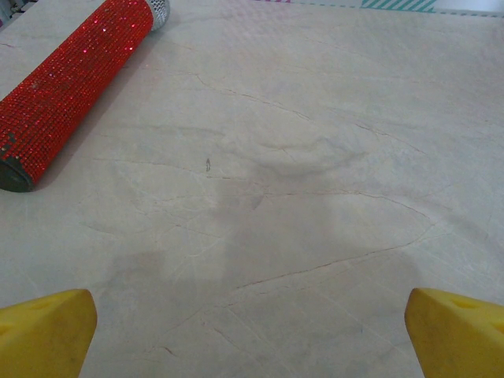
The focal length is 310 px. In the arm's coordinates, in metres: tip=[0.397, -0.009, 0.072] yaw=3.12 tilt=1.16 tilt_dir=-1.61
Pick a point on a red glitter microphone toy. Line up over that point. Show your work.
Red glitter microphone toy: pixel (71, 79)
Spot straight below the gripper: (243, 350)
Offset right in the image ≈ -0.112 m
Offset up in the image ≈ 0.147 m
Image right, in the arm's axes = (cos(yaw), sin(yaw)) = (cos(3.12), sin(3.12)) = (-1.000, 0.022)
Image up, in the arm's axes = (-sin(yaw), cos(yaw)) = (-0.022, -1.000)
Move = offset right × image right + offset up × image up = -0.112 × (-1.000, 0.022) + 0.147 × (-0.022, -1.000) = (0.109, -0.149) m
Goal = tip + move = (0.397, -0.009) + (0.109, -0.149) = (0.506, -0.158) m
Length of the move = √(0.109² + (-0.149)²) = 0.185 m
Lined up to begin with (within 0.02 m)? 0.185 ≥ 0.02, so no
